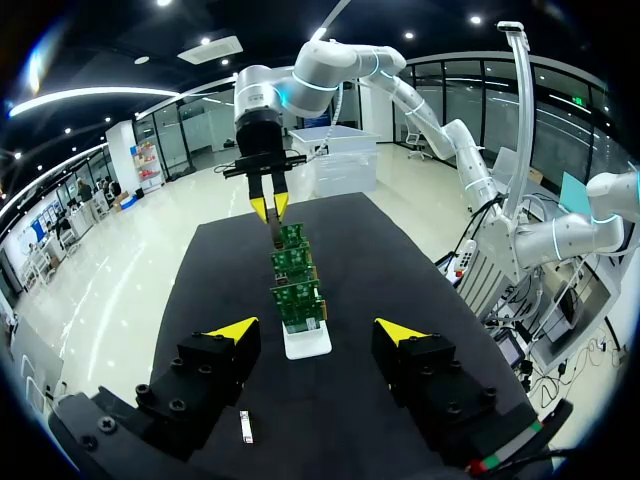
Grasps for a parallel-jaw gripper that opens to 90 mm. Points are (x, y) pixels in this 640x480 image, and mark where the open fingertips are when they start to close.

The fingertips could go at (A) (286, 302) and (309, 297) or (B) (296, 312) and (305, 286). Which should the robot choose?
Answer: B

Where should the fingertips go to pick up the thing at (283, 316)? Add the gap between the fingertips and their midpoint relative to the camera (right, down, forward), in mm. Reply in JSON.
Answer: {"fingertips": [[267, 306], [328, 292]], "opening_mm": 87, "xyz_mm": [-34, 78, 284]}

